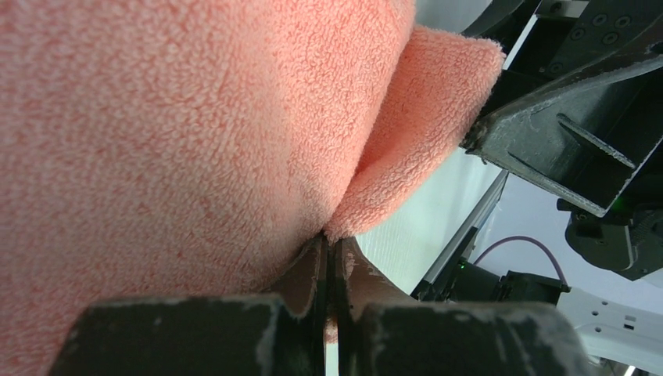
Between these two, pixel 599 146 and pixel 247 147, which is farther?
pixel 599 146

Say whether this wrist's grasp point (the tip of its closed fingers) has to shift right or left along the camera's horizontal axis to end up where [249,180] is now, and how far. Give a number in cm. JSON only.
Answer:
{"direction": "left", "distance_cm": 2.0}

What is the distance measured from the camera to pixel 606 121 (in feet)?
0.447

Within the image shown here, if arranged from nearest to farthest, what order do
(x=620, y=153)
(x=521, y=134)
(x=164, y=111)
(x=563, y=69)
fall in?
(x=164, y=111) → (x=521, y=134) → (x=620, y=153) → (x=563, y=69)

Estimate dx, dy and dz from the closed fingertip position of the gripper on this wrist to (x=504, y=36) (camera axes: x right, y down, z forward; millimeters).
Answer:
(88, -97, 23)

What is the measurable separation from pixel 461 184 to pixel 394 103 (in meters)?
0.280

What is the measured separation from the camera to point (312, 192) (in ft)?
0.381

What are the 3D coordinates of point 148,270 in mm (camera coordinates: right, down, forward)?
(-41, 18, 74)

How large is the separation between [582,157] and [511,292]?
35.2 centimetres

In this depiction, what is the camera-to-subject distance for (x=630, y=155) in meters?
0.137

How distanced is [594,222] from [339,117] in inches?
9.12

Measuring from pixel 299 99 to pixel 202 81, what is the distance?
39 mm

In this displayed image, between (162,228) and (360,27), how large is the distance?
0.088 metres

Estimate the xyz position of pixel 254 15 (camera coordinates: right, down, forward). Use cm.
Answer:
(-1.9, -4.0, 7.7)

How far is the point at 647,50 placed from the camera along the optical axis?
4.77 inches

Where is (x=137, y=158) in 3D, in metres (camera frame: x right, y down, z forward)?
(-0.036, -0.006, 0.061)

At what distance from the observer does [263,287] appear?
0.109m

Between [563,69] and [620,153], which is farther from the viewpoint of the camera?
[563,69]

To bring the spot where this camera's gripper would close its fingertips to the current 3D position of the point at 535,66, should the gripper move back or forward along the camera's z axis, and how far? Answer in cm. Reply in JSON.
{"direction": "forward", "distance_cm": 3.6}

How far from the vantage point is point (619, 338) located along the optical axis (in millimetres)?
352

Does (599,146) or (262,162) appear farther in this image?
(599,146)

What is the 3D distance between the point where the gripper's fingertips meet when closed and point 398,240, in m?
0.130

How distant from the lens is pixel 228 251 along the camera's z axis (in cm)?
8.9

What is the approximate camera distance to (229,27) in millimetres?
69

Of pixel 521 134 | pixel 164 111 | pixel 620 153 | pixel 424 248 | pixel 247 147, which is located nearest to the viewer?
pixel 164 111

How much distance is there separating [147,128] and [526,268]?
0.853m

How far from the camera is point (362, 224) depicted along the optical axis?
0.438 feet
